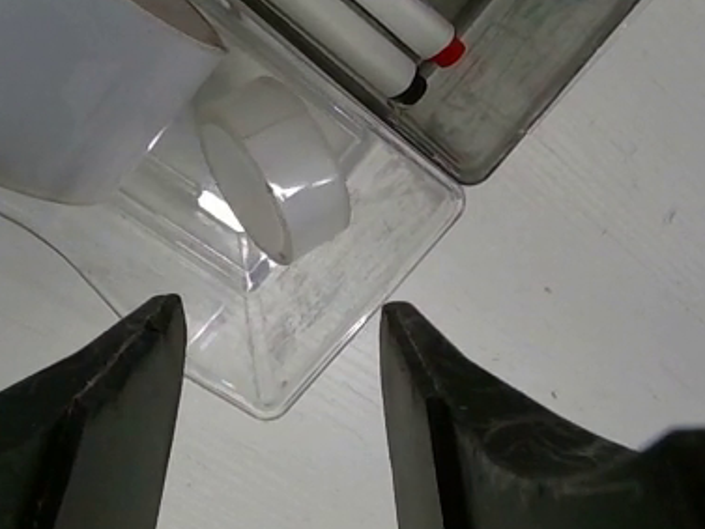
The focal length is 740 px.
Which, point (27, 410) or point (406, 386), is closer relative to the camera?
point (27, 410)

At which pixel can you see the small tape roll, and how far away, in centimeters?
(273,161), 18.3 centimeters

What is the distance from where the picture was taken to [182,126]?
22.3cm

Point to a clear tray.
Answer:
(330,273)

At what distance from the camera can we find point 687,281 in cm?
28.7

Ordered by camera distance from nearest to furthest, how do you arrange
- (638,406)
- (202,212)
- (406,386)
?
1. (406,386)
2. (202,212)
3. (638,406)

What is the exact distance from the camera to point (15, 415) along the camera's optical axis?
8.4cm

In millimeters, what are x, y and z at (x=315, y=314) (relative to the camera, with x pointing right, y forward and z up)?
(-13, 258, -18)

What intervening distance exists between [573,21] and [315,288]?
0.121 m

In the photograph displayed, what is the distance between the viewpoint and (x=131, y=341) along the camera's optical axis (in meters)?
0.115

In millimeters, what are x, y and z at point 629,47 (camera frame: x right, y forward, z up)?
(91, 244, 72)

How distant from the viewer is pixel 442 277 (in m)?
0.264

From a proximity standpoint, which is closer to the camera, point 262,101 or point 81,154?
point 81,154

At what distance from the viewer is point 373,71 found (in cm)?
21.8

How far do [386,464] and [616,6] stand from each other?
0.628 feet

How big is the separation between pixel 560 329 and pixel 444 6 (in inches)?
5.15

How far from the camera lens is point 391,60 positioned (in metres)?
0.216

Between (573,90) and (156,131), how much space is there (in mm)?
148

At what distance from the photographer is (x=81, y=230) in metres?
0.230
